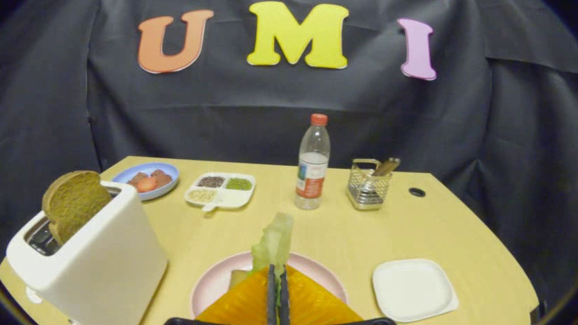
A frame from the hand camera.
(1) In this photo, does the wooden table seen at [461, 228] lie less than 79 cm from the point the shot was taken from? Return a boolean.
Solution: true
